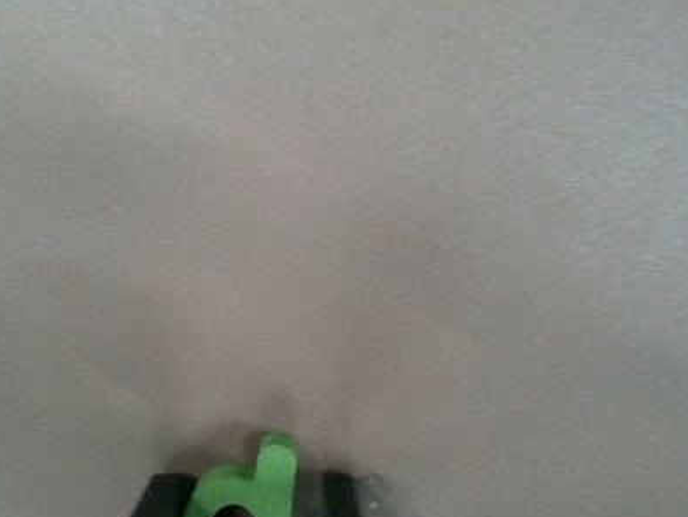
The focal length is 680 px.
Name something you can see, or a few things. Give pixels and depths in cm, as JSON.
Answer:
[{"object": "small bright green foam letter", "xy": [238, 512], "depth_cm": 15.0}]

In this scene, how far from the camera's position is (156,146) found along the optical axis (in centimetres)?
14.2

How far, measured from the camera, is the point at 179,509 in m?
0.144

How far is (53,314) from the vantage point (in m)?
0.146

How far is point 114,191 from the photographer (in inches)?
5.64

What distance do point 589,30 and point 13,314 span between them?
0.446ft

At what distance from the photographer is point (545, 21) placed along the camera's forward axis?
14.0 centimetres

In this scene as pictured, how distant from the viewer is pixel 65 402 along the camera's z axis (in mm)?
149

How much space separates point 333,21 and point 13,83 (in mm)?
69

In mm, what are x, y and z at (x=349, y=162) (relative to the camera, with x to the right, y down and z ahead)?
(1, -20, 143)

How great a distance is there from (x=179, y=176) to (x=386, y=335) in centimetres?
5.6

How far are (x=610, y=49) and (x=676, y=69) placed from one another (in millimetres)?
14

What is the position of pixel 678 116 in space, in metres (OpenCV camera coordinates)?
(0.067, -0.028, 0.143)

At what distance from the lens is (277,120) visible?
142 millimetres

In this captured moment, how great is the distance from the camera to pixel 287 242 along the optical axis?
5.71 inches
